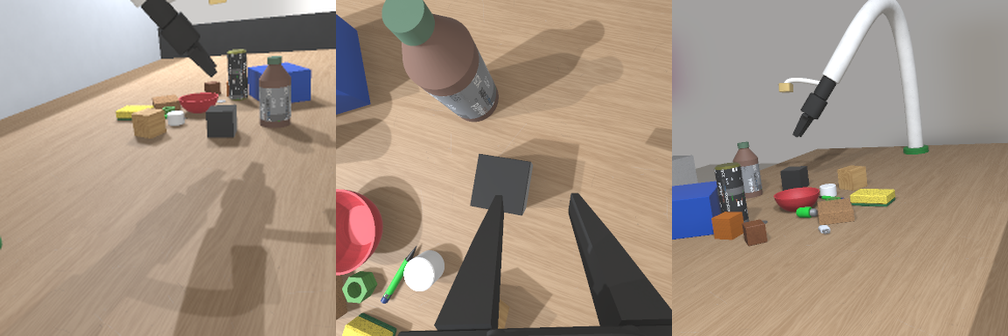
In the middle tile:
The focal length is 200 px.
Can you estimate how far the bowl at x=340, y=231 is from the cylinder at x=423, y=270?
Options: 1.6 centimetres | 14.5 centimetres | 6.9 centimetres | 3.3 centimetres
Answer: 14.5 centimetres
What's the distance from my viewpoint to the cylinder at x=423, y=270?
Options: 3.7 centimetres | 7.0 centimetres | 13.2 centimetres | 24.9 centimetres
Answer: 24.9 centimetres
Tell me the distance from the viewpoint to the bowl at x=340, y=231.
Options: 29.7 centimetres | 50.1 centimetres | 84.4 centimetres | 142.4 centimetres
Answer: 29.7 centimetres
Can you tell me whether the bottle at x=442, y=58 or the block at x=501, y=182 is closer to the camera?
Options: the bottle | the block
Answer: the bottle
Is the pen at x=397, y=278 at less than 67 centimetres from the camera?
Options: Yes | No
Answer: Yes
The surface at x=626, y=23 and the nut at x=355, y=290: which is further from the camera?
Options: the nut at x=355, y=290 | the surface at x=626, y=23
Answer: the nut at x=355, y=290
